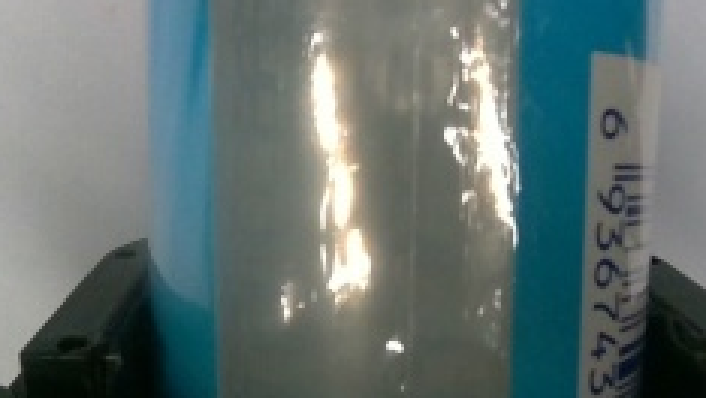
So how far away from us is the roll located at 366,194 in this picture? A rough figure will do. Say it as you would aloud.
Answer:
six centimetres
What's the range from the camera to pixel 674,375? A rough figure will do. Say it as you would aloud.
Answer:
seven centimetres
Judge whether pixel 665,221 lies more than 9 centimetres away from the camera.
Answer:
yes
